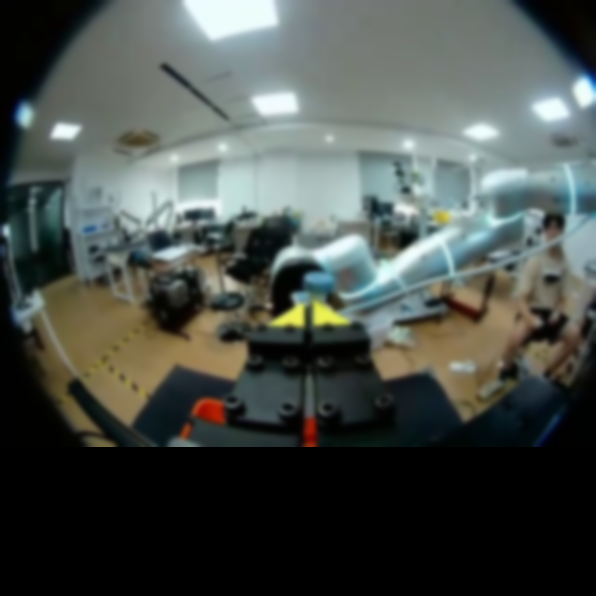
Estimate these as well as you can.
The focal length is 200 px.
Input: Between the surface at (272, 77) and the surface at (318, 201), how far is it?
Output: The distance is about 3.43 m.
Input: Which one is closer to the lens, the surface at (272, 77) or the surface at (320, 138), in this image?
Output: Should be the surface at (272, 77).
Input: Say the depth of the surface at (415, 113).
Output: It's 2.35 m away.
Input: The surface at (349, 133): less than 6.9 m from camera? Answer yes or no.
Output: yes
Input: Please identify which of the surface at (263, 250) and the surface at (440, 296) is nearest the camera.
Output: That's the surface at (440, 296).
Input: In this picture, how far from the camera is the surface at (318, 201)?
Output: 4.91 m or so.
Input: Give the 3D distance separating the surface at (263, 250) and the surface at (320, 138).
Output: About 2.66 m apart.
